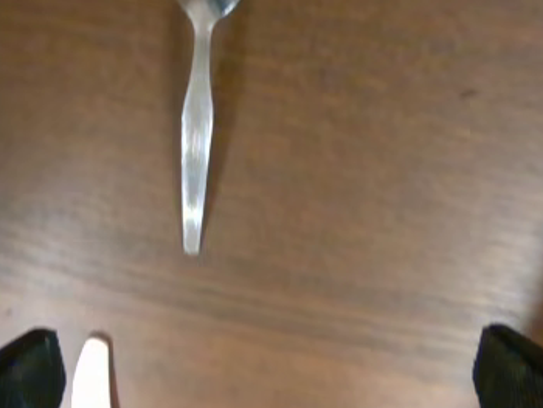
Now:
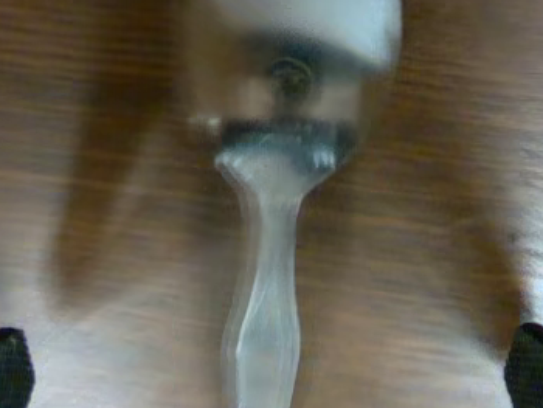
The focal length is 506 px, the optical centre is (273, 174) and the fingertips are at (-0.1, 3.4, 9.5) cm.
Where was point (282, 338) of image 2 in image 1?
[203, 108]
